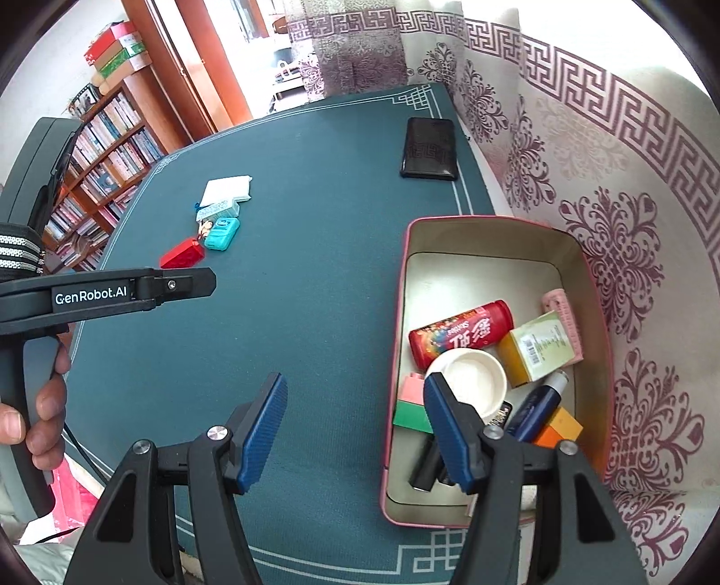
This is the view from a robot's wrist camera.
[INFO] nearer the camera, point (394, 370) or point (411, 364): Point (394, 370)
[INFO] spatial distance point (206, 483) to point (507, 173): 37.3 centimeters
[INFO] point (557, 236) depth value: 20.8 centimeters
[INFO] point (425, 236) vs point (236, 257) closest: Point (425, 236)
